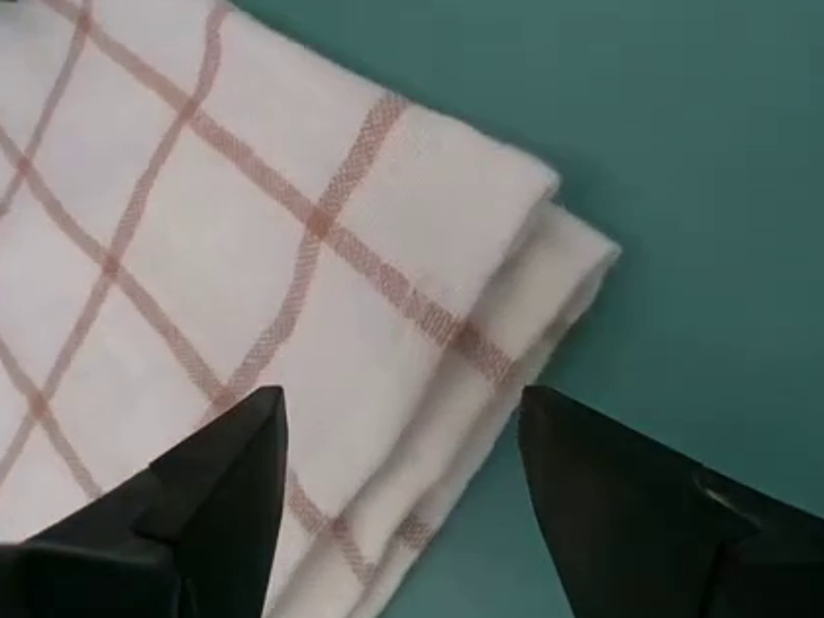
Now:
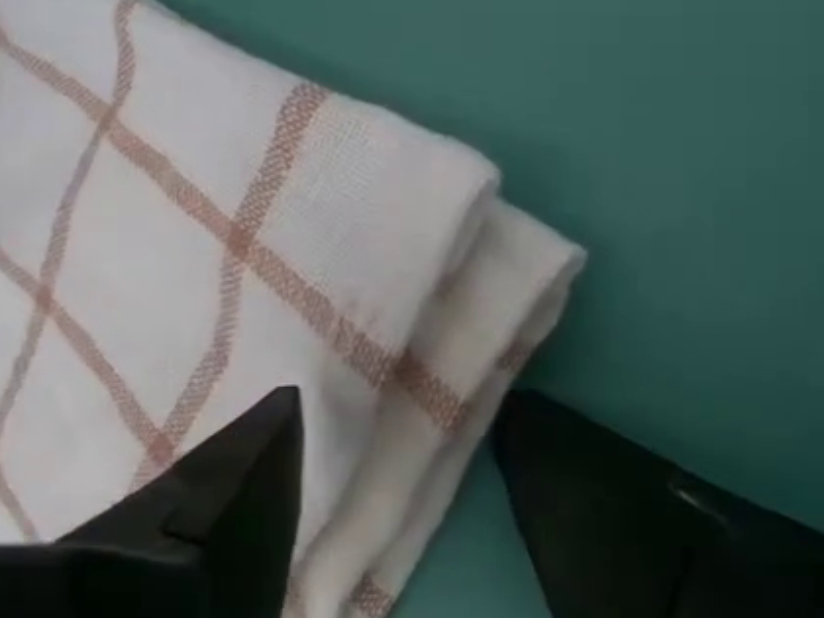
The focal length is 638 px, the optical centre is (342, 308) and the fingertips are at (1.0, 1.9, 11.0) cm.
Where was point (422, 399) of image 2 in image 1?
[477, 360]
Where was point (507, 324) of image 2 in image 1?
[552, 302]
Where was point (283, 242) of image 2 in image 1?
[362, 225]
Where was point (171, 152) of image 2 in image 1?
[254, 142]
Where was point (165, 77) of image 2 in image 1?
[254, 78]
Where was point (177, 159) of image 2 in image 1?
[260, 149]
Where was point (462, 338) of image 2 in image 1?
[513, 312]
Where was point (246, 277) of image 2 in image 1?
[323, 253]
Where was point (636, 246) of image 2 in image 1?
[661, 242]
